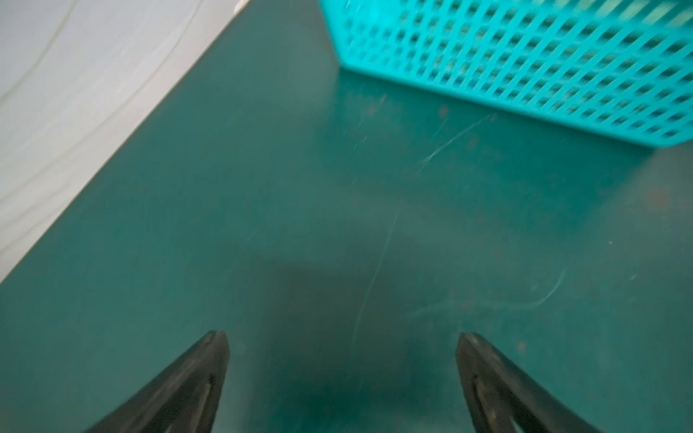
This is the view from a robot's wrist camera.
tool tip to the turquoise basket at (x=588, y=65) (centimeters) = 20.1
